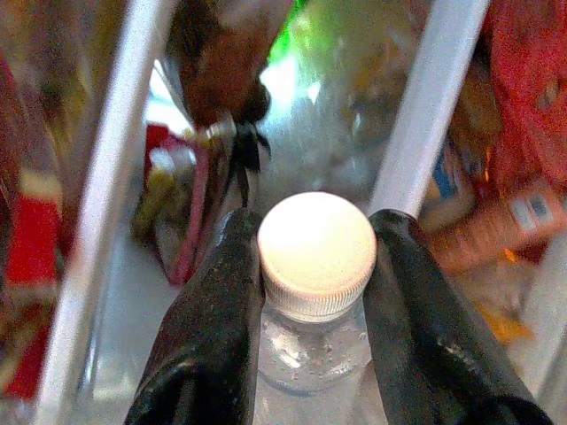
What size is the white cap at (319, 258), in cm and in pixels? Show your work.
Physical span ~ 3.1 cm
Opposite edges: (309, 192), (329, 320)
Span in the image = sqrt((329 - 309)**2 + (320 - 192)**2) = 130 px
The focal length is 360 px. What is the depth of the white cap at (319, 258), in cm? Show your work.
Depth = focal length * physical span / span in the image = 360 * 3.1 / 130 = 8.6 cm
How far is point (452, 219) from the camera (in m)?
0.37
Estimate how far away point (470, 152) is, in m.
0.36
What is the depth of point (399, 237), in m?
0.08
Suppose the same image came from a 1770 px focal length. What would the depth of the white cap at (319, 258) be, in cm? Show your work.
Depth = focal length * physical span / span in the image = 1770 * 3.1 / 130 = 42.2 cm
